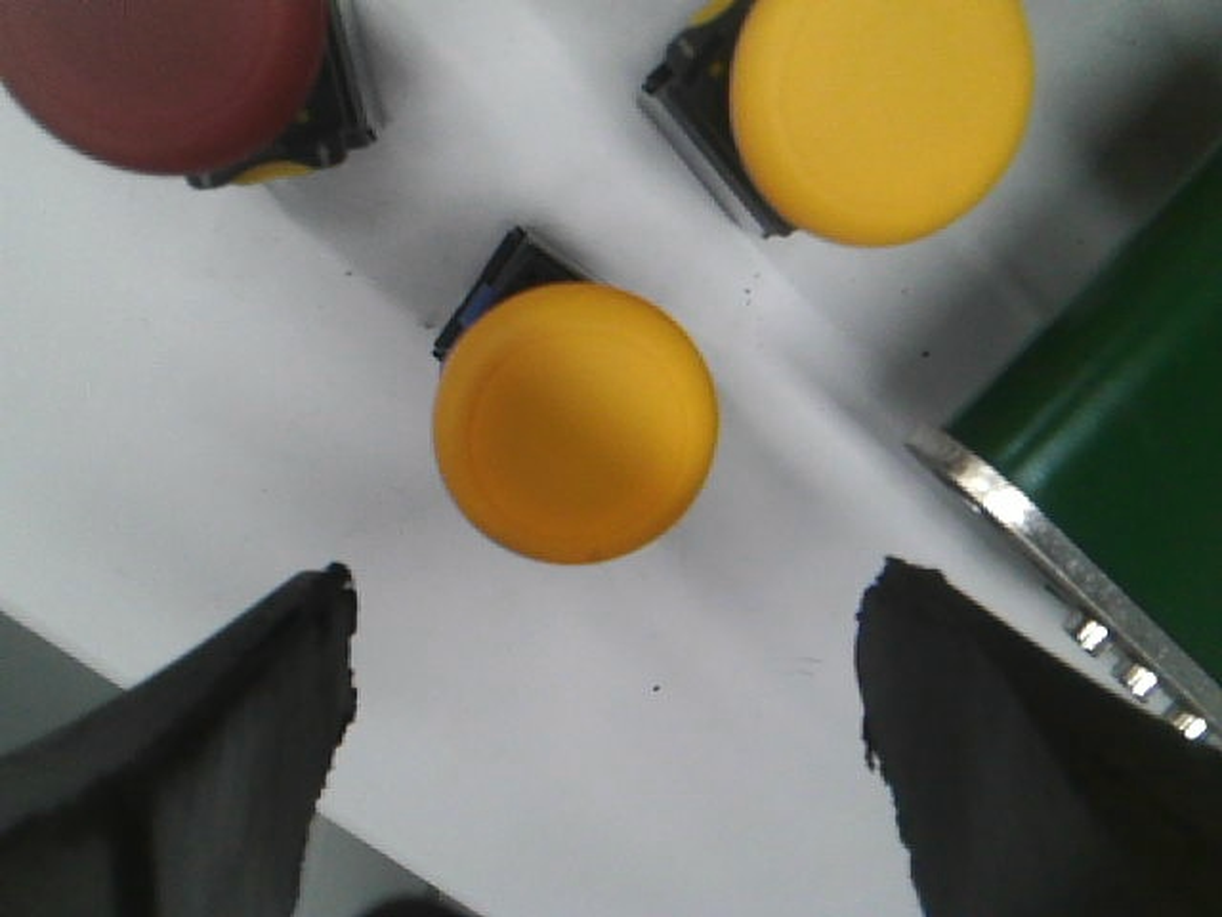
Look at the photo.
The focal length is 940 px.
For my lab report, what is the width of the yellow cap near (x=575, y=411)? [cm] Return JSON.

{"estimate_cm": 3.8}

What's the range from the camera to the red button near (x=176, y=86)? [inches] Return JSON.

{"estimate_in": 4.2}

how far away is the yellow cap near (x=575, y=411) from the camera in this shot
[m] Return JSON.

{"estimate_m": 0.123}

